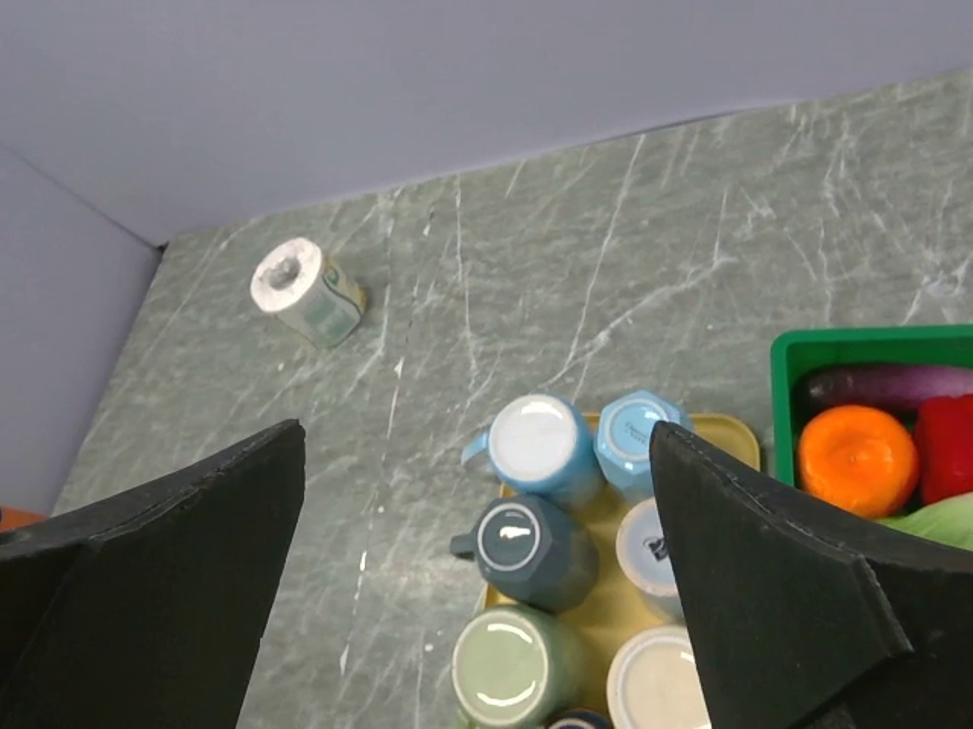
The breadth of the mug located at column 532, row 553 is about 7.3 cm.
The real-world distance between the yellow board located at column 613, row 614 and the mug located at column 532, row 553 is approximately 11.9 cm.
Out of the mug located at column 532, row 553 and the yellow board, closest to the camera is the mug.
